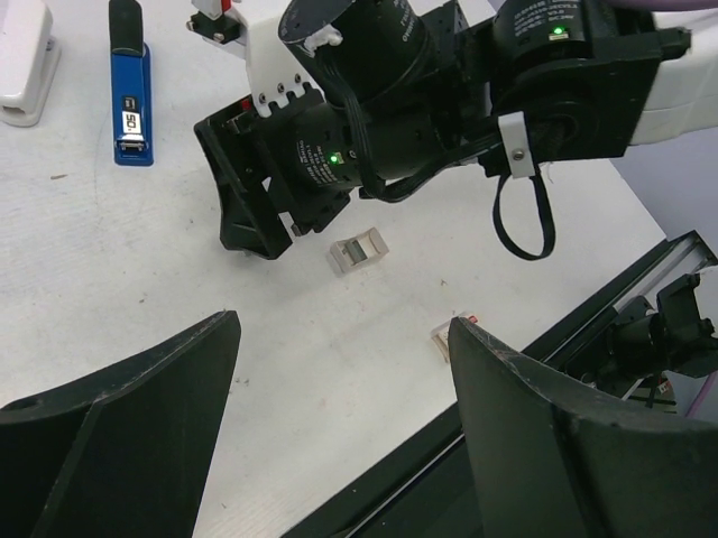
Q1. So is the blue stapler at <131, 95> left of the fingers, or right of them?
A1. left

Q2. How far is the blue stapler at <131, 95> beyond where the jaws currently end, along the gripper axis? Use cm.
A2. roughly 27.7 cm

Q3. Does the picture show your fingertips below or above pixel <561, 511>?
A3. above

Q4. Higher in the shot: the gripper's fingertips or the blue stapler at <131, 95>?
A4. the blue stapler at <131, 95>

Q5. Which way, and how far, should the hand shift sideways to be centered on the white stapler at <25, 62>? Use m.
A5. left: 0.271 m

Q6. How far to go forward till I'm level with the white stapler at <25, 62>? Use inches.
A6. roughly 10.8 in

